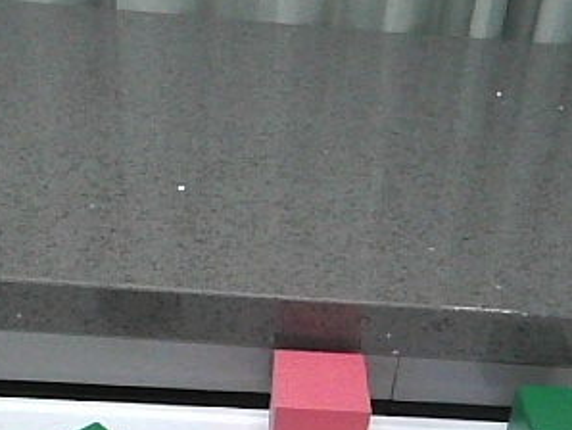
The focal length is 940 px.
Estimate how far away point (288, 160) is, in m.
0.80
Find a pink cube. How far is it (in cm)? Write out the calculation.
Location: (319, 390)
Edges: (272, 414), (368, 419)
Size in pixels = sqrt((368 - 272)^2 + (419 - 414)^2) = 96 px
Physical size ≈ 5.8 cm
Distance from the camera = focal length * physical size / size in pixels = 940 * 5.8 / 96 = 56.8 cm
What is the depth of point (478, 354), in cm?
63.5
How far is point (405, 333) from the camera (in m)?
0.62
